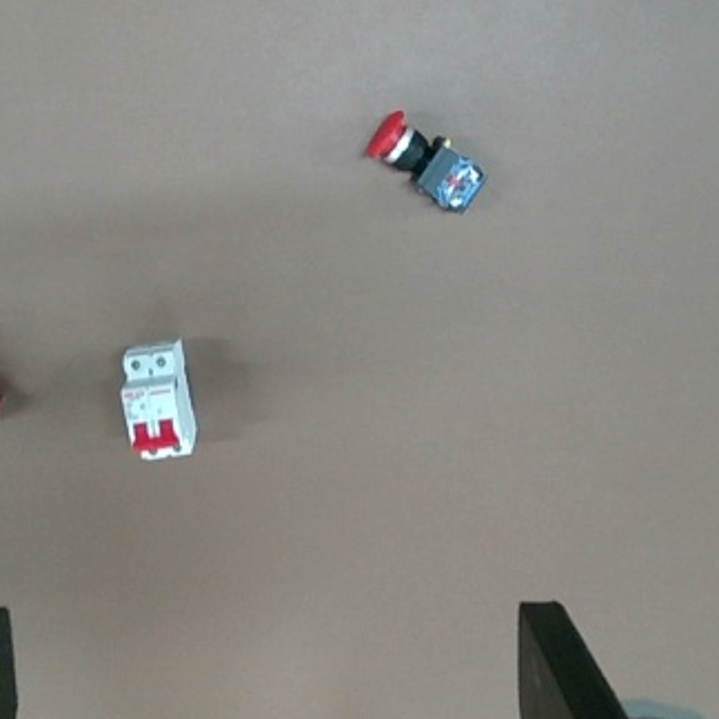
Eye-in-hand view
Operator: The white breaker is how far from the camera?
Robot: 57.6 centimeters
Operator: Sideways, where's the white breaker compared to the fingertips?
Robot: Left: 9.6 centimeters
